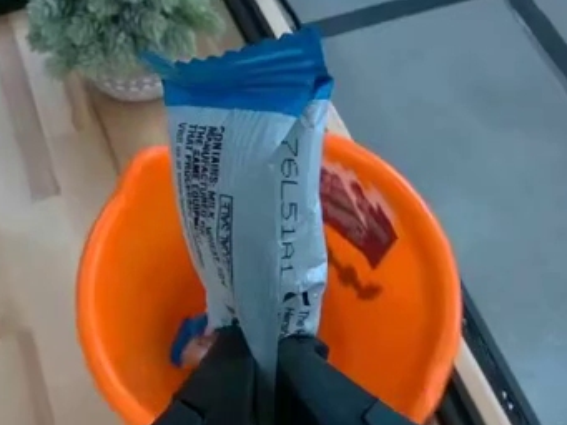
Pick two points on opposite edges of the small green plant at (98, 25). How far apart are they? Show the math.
Physical span ≈ 13.0 cm
Opposite edges: (30, 25), (221, 25)
Span in the image = 221 - 30 = 191 px
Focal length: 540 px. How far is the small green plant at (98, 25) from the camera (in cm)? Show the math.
Depth = focal length · physical span / span in the image = 540 · 13.0 / 191 = 36.8 cm
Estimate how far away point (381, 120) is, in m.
1.464
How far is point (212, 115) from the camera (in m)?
0.095
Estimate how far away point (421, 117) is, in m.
1.468
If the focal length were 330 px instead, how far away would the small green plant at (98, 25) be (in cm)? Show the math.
Depth = focal length · physical span / span in the image = 330 · 13.0 / 191 = 22.5 cm
